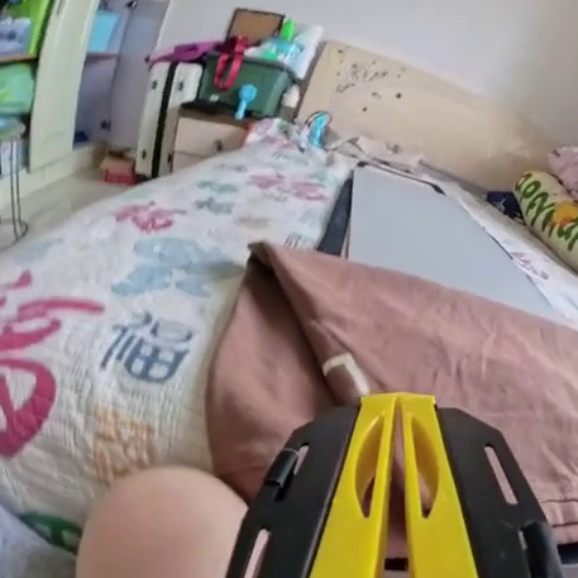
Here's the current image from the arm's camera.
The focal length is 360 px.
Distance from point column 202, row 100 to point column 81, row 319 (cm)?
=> Best guess: 295.4 centimetres.
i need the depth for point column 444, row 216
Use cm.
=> Estimated at 151.4 centimetres.
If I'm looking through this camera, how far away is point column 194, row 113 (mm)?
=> It's 2843 millimetres away.
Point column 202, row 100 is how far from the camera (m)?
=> The camera is 2.913 metres from point column 202, row 100.
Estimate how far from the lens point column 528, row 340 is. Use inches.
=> Close to 23.1 inches.
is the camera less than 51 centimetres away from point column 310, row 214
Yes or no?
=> No
